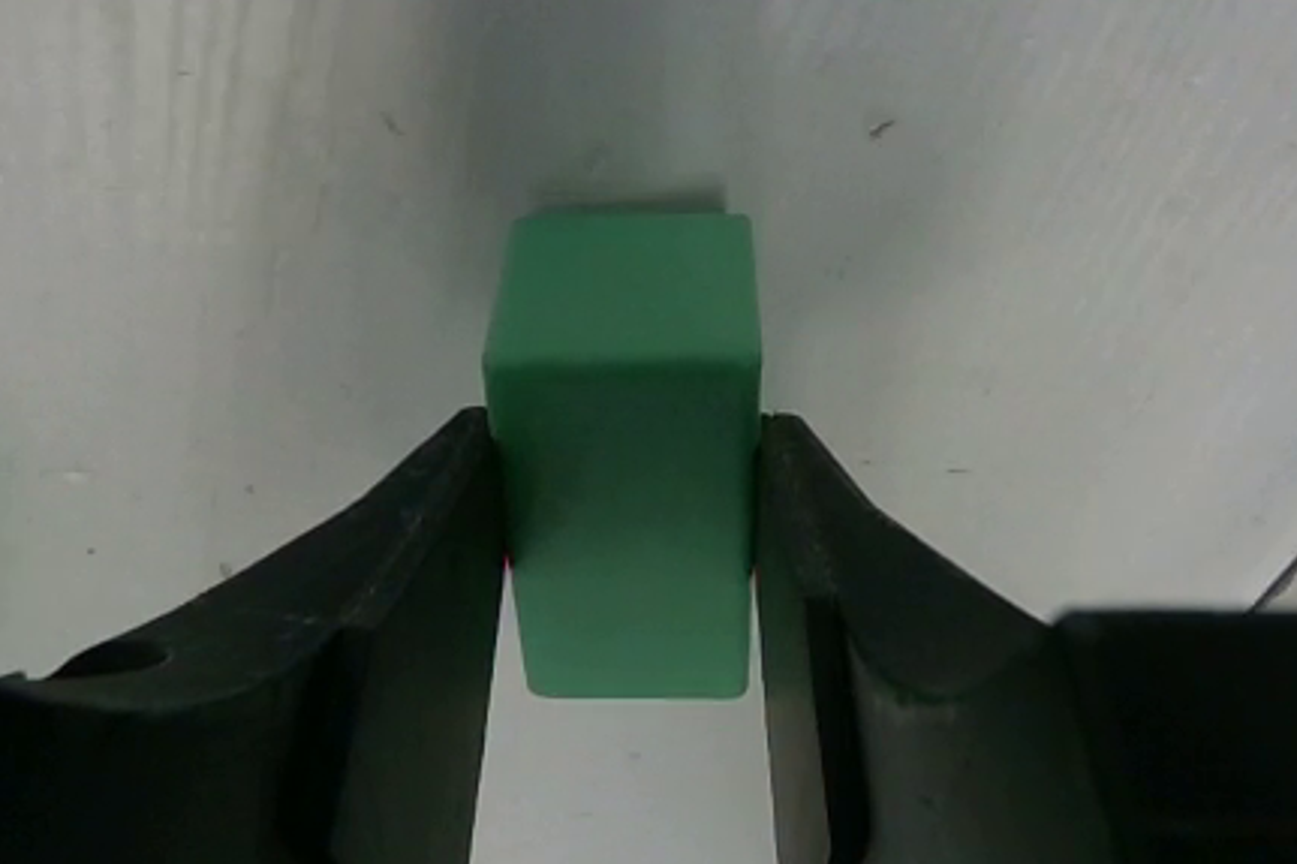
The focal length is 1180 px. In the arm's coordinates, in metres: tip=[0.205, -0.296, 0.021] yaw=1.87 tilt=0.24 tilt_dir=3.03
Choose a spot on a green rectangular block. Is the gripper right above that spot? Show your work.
Green rectangular block: at (621, 444)
Spot straight below the gripper: (619, 495)
Offset right in the image ≈ 0.000 m
Offset up in the image ≈ 0.014 m
Image right, in the arm's axes = (cos(yaw), sin(yaw)) = (cos(1.87), sin(1.87)) = (-0.295, 0.956)
Image up, in the arm's axes = (-sin(yaw), cos(yaw)) = (-0.956, -0.295)
Move = offset right × image right + offset up × image up = 0.000 × (-0.295, 0.956) + 0.014 × (-0.956, -0.295) = (-0.013, -0.004) m
Goal = tip + move = (0.205, -0.296) + (-0.013, -0.004) = (0.192, -0.300) m
Length of the move = √((-0.013)² + (-0.004)²) = 0.014 m
Lined up (within 0.02 m)? 0.014 < 0.02, so yes
